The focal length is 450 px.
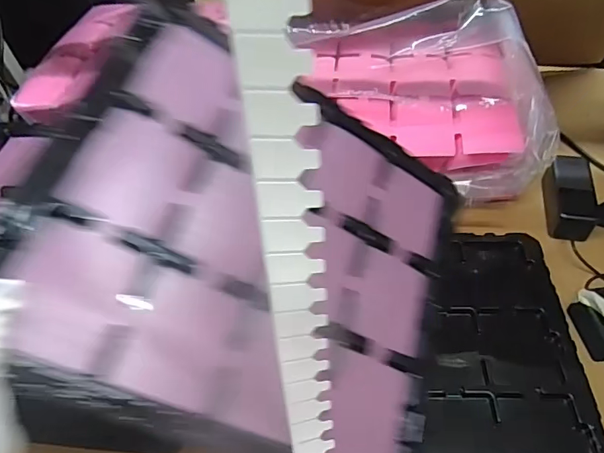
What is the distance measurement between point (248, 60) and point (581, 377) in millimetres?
495

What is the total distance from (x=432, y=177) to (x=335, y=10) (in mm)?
531

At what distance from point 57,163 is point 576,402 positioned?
53.7 centimetres

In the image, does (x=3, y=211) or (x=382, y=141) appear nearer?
(x=3, y=211)

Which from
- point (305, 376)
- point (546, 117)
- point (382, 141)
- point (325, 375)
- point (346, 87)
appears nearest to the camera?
point (305, 376)

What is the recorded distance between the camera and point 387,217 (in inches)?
17.94

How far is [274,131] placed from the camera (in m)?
0.186

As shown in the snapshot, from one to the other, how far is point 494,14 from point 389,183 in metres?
0.365

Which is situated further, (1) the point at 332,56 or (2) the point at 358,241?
(1) the point at 332,56

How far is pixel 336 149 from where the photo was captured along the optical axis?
44.9cm

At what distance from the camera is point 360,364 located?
38.5 centimetres

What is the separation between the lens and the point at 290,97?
0.581 feet

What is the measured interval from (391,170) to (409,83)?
0.739 ft

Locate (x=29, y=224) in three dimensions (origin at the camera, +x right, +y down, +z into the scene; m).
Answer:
(-0.180, -0.001, 0.307)

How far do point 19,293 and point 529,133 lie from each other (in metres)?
0.564

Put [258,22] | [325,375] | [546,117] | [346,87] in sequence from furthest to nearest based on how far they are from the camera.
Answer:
1. [346,87]
2. [546,117]
3. [325,375]
4. [258,22]

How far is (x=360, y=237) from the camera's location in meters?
0.433

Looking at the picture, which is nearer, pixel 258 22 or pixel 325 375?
pixel 258 22

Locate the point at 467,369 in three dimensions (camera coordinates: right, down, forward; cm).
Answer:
(18.6, 16.1, 48.9)

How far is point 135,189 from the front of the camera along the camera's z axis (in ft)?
1.188

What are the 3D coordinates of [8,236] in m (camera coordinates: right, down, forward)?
(-0.189, 0.007, 0.299)

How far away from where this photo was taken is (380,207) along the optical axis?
0.458 metres

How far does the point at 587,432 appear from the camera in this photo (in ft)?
1.423
